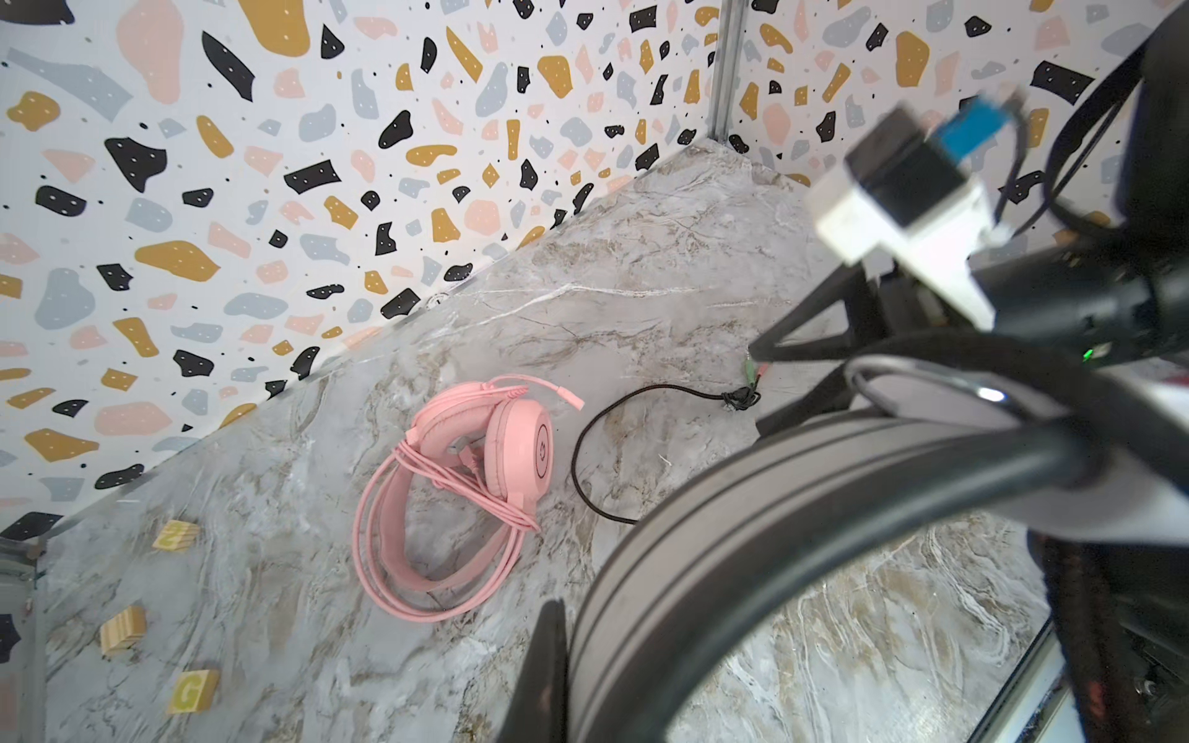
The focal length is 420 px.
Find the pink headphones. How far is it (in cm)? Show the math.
Position in the image: (477, 406)
Edge pixels: (398, 445), (524, 533)
Span in pixels = sqrt((524 - 398)^2 + (533 - 445)^2) = 154 px
Actual span ≈ 15.6 cm
Depth = focal length * actual span / span in pixels = 420 * 15.6 / 154 = 42.5 cm
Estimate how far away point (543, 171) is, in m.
0.654
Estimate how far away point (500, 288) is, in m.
0.633
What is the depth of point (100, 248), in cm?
40.2
